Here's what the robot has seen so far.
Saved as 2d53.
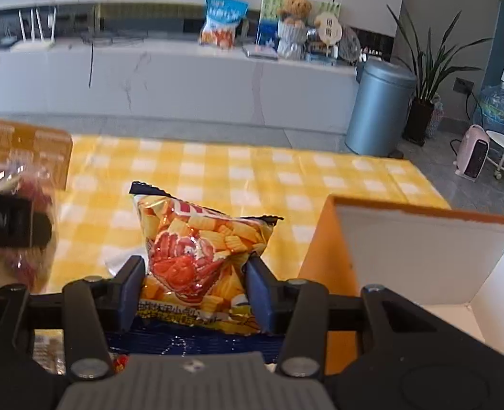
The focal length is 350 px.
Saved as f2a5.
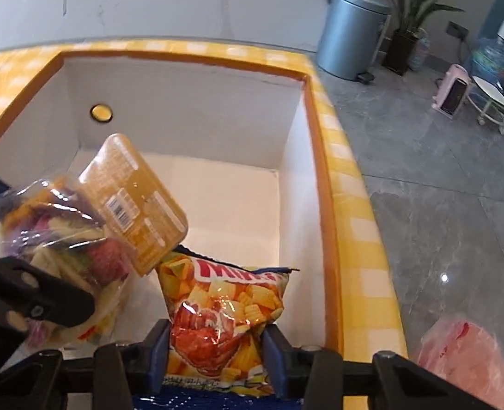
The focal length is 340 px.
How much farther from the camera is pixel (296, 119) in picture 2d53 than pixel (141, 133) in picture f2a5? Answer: 4.2 feet.
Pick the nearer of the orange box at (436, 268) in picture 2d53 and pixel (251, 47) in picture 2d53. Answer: The orange box at (436, 268) in picture 2d53.
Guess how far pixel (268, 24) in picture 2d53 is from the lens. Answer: About 5.1 feet.
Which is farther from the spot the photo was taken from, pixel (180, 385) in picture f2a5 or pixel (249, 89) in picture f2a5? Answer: Pixel (249, 89) in picture f2a5.
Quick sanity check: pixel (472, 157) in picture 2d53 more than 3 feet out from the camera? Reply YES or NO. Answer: YES.
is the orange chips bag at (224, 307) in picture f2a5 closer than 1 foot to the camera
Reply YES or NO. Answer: YES.
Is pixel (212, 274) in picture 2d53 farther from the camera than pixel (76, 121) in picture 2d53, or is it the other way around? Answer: Pixel (76, 121) in picture 2d53.
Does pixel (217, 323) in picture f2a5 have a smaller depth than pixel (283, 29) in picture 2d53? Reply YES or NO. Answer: YES.
